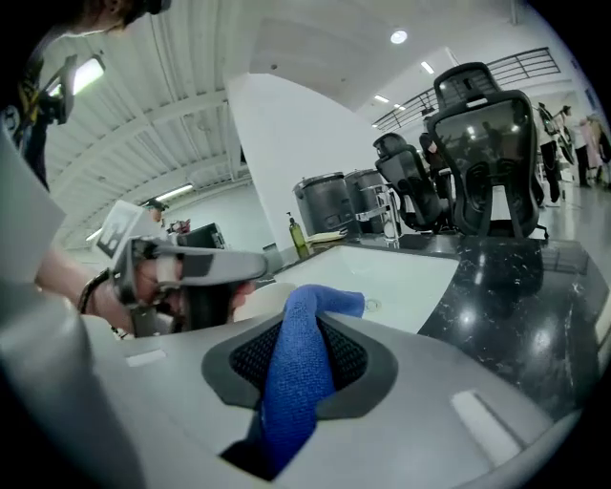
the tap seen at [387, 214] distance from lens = 38.6 centimetres
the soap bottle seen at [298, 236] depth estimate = 72.0 centimetres
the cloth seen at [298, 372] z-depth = 6.5 centimetres
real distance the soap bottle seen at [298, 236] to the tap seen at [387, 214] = 43.6 centimetres
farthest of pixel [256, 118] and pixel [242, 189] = pixel [242, 189]
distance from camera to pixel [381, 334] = 6.7 centimetres
